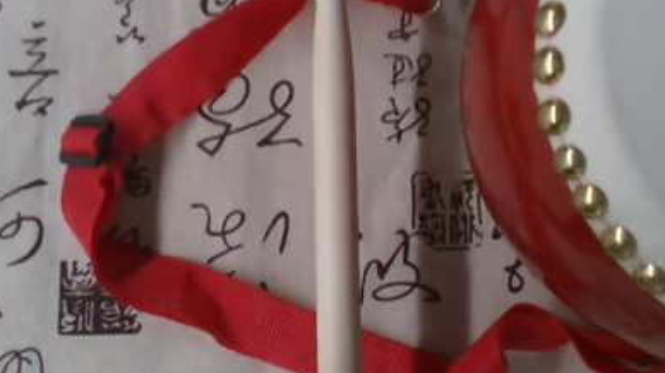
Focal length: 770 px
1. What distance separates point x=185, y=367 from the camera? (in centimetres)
29.8 centimetres
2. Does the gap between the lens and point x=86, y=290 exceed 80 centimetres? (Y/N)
N
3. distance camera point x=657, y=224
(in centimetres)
19.0 centimetres
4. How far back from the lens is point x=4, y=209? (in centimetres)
30.4 centimetres
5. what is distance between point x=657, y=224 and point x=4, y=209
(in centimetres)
23.7 centimetres
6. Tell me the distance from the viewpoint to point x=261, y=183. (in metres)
0.305 metres
